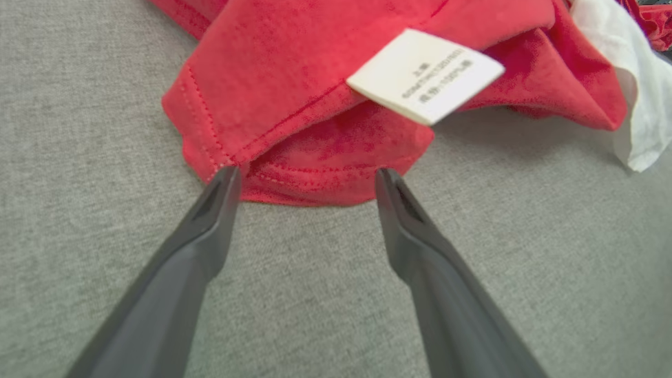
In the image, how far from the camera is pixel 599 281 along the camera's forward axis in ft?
0.586

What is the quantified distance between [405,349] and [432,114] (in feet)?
0.267

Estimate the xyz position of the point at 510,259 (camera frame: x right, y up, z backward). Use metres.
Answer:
(0.075, -0.030, -0.156)

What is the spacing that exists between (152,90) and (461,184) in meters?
0.140

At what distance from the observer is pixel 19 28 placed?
4.36 inches

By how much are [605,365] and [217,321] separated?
0.168 m

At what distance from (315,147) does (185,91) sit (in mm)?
47

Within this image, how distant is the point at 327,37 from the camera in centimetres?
9.6

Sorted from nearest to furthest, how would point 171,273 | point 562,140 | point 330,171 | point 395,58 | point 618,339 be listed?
point 171,273 < point 395,58 < point 330,171 < point 618,339 < point 562,140

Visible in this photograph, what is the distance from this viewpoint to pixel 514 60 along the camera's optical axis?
13.9cm

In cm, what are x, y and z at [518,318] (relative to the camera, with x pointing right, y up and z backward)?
(7.3, -5.1, -14.6)

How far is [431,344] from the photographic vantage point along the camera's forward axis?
0.071 metres

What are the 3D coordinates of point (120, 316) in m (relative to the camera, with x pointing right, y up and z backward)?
(-0.039, -0.023, -0.058)

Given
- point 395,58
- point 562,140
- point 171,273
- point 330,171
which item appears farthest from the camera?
point 562,140

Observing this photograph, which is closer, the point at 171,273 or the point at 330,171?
the point at 171,273

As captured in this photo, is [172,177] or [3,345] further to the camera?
[172,177]

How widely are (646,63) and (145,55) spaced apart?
259mm

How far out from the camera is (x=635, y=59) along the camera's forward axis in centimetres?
18.5

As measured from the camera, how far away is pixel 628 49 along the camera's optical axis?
7.04 inches

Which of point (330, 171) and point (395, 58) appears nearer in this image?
point (395, 58)

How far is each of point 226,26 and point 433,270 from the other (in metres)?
0.090

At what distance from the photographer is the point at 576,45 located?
166 mm

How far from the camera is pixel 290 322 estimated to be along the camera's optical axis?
0.106 m
